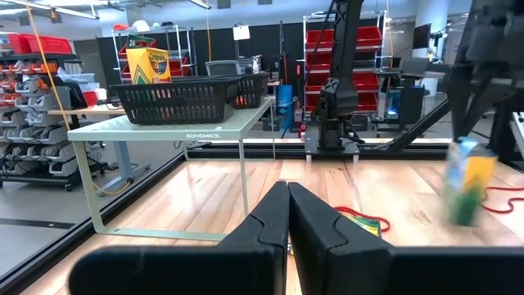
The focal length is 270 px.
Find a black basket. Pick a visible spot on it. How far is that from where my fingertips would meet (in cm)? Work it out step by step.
Where the fingertips would meet: pixel (288, 196), depth ≈ 11.0 cm
Black basket: pixel (191, 101), depth ≈ 33.4 cm
Ahead = object depth − fingertip depth = 33.4 − 11.0 = 22.4 cm
Right of the fingertips ≈ -10.1 cm
Down from the fingertips ≈ -8.0 cm
Total distance = √(ahead² + right² + down²) = √(22.4² + (-10.1)² + (-8.0)²) = 25.8 cm
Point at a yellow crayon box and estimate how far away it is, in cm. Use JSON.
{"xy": [148, 60], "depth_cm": 34.1}
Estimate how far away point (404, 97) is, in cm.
340.3
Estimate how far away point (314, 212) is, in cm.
7.6
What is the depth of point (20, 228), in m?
1.870
